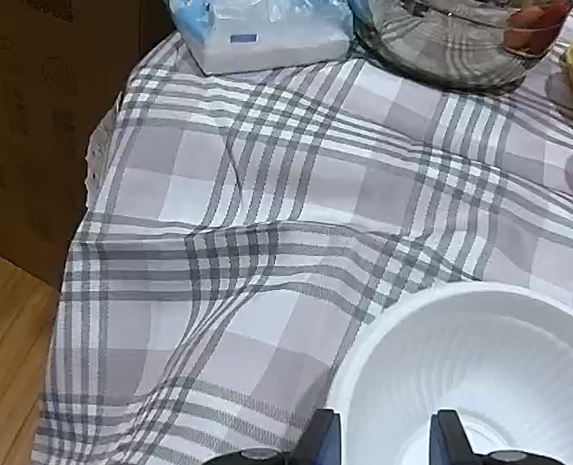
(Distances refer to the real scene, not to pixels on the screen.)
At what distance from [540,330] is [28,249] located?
0.846 meters

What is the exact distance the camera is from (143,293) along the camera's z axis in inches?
13.52

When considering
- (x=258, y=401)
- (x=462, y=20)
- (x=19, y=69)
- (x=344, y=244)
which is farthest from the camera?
(x=19, y=69)

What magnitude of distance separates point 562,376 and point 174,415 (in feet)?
0.524

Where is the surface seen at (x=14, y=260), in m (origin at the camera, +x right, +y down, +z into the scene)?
(-0.441, 0.039, 0.983)

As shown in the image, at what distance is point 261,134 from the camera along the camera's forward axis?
353 mm

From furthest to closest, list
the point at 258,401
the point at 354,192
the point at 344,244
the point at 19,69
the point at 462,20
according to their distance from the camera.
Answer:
the point at 19,69
the point at 462,20
the point at 354,192
the point at 344,244
the point at 258,401

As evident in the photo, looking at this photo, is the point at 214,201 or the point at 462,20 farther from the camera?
the point at 462,20

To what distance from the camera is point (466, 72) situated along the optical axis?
40.5 centimetres

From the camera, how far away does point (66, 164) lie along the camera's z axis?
2.342ft

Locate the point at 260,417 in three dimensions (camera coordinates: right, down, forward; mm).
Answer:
(-12, 75, 259)

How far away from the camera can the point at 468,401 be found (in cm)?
24.8

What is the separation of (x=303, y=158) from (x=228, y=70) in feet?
0.273

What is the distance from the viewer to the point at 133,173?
0.358 metres

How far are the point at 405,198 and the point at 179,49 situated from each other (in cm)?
18.0

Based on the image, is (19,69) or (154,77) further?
(19,69)

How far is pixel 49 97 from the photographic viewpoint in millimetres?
639

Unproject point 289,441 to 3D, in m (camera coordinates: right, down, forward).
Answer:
(0.000, 0.083, 0.253)

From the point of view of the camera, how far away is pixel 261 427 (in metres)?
0.256

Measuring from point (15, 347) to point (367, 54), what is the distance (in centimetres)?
72.6

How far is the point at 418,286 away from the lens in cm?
29.8

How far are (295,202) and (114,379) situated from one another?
140 mm

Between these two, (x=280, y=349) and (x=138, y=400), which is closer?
(x=280, y=349)
